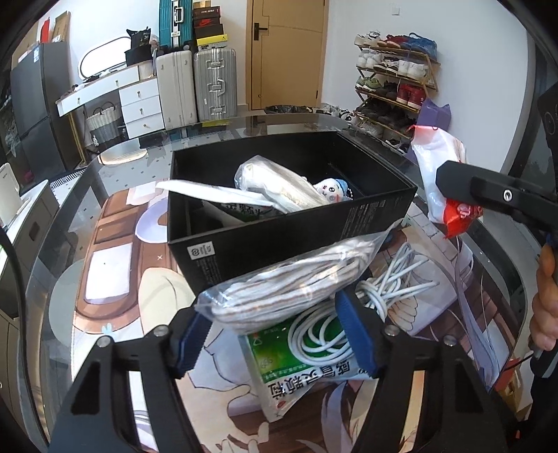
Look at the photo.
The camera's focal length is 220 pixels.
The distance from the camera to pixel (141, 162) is 12.5 inches.
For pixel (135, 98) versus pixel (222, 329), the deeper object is pixel (135, 98).
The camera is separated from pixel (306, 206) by 5.7 inches.
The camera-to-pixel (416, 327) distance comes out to 5.3 inches.
